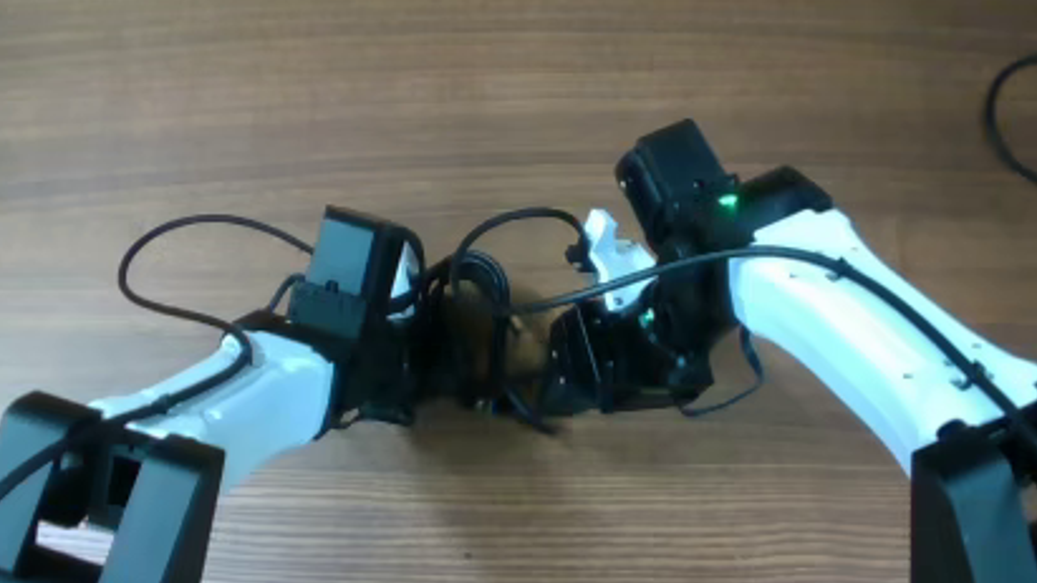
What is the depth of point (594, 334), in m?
0.77
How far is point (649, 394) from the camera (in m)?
0.78
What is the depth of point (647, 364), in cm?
76.1
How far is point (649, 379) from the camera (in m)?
0.77
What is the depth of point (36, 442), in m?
0.48
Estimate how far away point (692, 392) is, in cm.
81.7
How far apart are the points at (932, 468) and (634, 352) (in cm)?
32.0
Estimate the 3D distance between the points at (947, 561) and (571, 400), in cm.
34.3
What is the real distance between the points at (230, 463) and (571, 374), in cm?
28.3
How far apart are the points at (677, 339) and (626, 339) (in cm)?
4.0
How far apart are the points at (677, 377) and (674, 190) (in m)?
0.14
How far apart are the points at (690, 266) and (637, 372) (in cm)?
14.7
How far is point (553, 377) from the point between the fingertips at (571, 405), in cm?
4.4
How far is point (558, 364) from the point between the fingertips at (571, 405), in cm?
5.4
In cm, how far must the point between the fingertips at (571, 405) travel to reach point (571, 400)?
8.3
